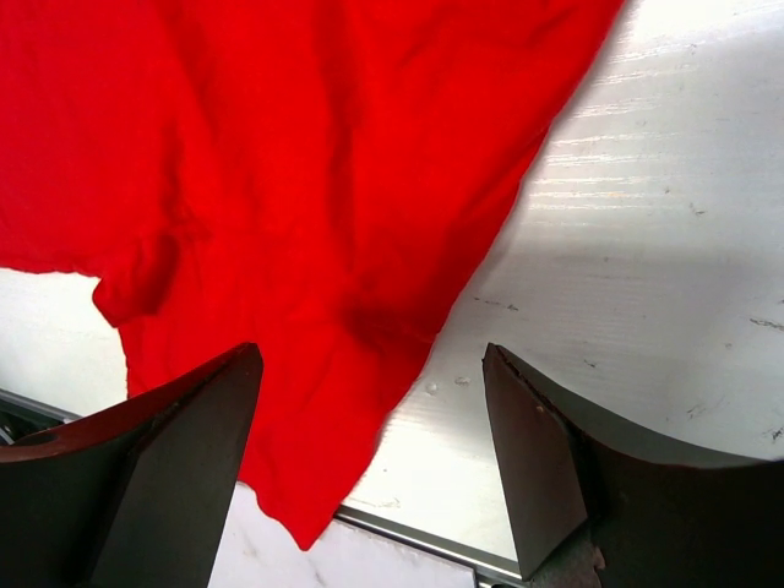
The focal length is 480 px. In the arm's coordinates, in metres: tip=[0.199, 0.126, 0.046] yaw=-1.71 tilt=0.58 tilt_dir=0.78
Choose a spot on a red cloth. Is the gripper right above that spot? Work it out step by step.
Red cloth: pixel (287, 177)
Going straight down, the gripper lands at: (414, 309)
Error right in the image ≈ -0.053 m
Error up in the image ≈ 0.040 m
Image right, in the arm's axes = (cos(yaw), sin(yaw)) = (cos(-1.71), sin(-1.71)) = (-0.139, -0.990)
Image up, in the arm's axes = (-sin(yaw), cos(yaw)) = (0.990, -0.139)
Move = error right · image right + error up · image up = -0.053 · (-0.139, -0.990) + 0.040 · (0.990, -0.139) = (0.047, 0.047) m
New position = tip + move = (0.199, 0.126) + (0.047, 0.047) = (0.246, 0.173) m
Distance to move = √(0.047² + 0.047²) = 0.066 m
Lined up (within 0.02 m)? 0.066 ≥ 0.02, so no
